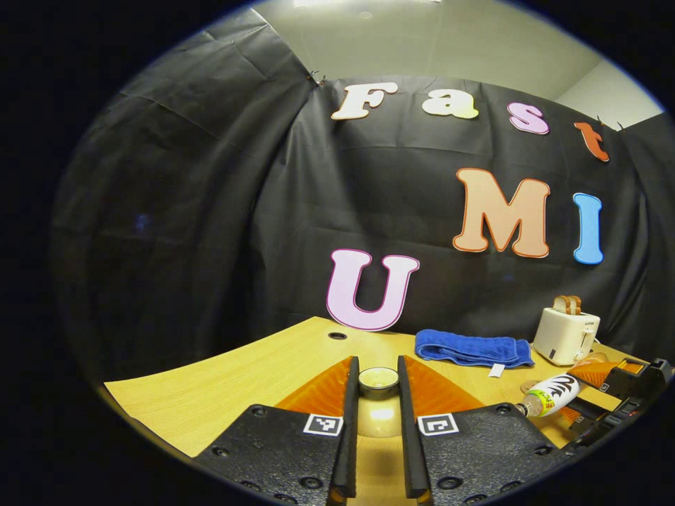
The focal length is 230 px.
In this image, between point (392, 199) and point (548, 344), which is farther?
point (392, 199)

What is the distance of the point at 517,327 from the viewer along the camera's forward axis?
49.4 centimetres

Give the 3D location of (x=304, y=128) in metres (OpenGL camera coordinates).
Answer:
(-0.167, 0.602, -0.825)

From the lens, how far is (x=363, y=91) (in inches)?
35.26

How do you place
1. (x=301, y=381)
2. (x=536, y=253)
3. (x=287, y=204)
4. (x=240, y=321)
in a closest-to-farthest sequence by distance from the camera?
(x=301, y=381), (x=536, y=253), (x=240, y=321), (x=287, y=204)

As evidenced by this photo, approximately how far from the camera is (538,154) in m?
0.495

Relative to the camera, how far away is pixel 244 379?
0.294 metres

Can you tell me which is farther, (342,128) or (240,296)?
(342,128)

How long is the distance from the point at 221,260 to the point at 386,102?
0.997m

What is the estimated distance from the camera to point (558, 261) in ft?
1.449

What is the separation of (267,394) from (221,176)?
0.608 meters

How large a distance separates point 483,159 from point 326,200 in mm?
590

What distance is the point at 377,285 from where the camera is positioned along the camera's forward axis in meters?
0.706

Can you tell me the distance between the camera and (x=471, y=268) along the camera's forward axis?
582 millimetres

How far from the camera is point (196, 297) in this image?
51.3cm

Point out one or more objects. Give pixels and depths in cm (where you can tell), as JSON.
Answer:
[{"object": "teacup lid", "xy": [378, 379]}, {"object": "tipped bottle", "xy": [554, 393]}, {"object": "white toaster", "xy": [565, 334]}, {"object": "folded blue towel", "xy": [472, 348], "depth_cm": 44.1}, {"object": "wooden table", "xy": [225, 379], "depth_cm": 27.7}]

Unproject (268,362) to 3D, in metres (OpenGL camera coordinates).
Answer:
(-0.142, -0.234, -0.374)

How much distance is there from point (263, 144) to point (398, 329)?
0.843 m
